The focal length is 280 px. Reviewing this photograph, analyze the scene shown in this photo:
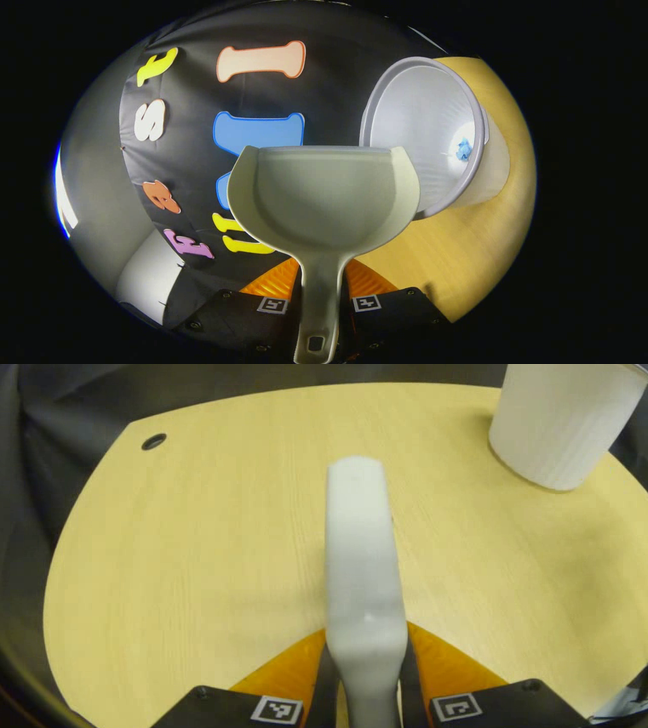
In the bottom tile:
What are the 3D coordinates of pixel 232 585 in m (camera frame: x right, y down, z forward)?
(-0.089, 0.047, 0.254)

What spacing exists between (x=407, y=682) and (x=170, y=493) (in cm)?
37.8

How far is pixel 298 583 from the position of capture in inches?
9.90

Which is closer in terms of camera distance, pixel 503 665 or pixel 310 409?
pixel 503 665

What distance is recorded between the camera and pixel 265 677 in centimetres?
10.0

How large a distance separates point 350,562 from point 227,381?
564mm

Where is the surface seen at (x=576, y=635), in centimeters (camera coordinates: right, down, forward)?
(24.8, 12.4, 17.6)

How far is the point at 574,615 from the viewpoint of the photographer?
189mm

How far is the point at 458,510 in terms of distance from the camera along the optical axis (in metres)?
0.283

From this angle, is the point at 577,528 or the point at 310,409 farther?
the point at 310,409

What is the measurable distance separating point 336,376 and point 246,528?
43.6 cm

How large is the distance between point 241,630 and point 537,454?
41.3cm

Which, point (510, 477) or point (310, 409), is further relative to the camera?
point (310, 409)

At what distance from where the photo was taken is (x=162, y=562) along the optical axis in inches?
10.84

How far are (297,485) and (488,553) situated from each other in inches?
9.38

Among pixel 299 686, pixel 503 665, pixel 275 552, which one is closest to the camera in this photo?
pixel 299 686

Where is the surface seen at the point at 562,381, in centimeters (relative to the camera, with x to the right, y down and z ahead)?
(25.6, -19.3, 15.5)

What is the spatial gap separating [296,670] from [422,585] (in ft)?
0.554

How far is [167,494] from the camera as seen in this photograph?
1.106ft

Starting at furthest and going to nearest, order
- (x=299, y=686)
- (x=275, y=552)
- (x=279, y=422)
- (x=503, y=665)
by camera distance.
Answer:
(x=279, y=422)
(x=275, y=552)
(x=503, y=665)
(x=299, y=686)

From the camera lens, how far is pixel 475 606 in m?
0.220

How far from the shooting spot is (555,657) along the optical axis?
172 millimetres

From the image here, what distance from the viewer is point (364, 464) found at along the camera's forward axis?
14.3cm
